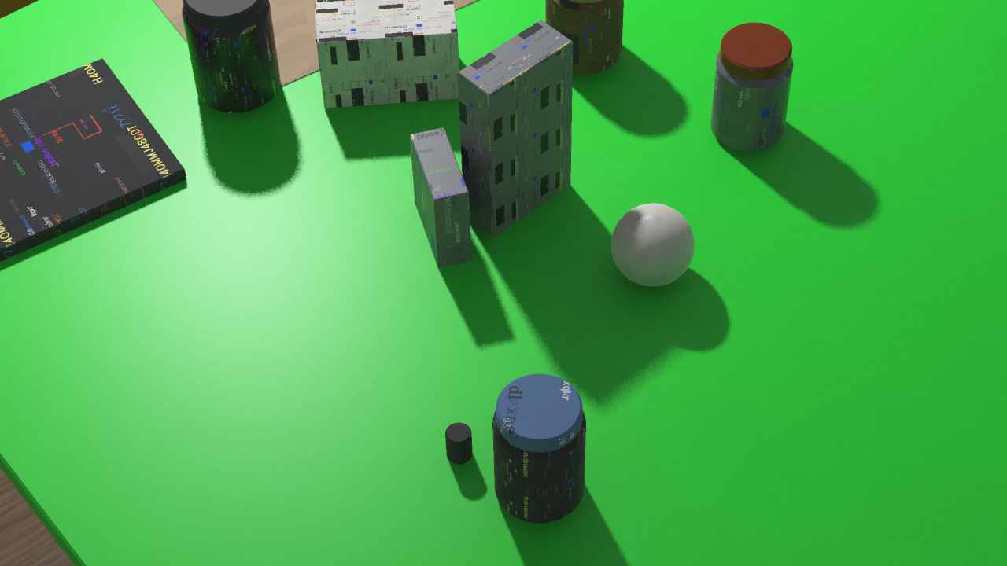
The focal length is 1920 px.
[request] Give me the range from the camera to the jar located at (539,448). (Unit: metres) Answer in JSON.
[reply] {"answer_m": 1.33}
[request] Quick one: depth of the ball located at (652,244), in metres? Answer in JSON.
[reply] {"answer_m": 1.50}
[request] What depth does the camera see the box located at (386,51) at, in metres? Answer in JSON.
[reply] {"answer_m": 1.64}
